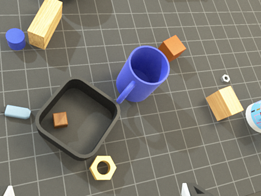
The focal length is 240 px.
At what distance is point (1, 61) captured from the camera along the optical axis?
0.445 meters

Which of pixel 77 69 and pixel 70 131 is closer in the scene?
pixel 70 131

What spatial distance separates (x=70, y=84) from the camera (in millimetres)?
444

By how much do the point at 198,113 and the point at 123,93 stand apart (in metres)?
0.202

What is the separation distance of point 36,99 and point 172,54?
0.290 metres

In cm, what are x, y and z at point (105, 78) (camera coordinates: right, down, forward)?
(-5.1, -4.0, 49.6)

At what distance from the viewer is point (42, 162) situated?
0.408 m

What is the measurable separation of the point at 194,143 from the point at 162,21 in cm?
29.8

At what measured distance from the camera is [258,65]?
0.634 metres

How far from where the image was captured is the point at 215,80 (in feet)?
1.893

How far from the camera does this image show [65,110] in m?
0.447

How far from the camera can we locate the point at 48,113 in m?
0.436

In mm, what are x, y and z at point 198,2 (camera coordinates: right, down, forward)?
(180, -252, 650)

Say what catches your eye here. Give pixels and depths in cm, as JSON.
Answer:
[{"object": "nut", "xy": [109, 164], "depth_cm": 42.2}, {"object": "tray", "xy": [81, 118], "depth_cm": 45.1}, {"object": "plug", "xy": [16, 112], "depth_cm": 41.3}, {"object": "block", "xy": [60, 120], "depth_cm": 41.5}, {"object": "mug", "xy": [145, 70], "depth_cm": 51.0}]

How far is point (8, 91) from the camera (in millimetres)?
431

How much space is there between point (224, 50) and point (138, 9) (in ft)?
0.784

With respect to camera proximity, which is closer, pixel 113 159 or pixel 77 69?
pixel 113 159
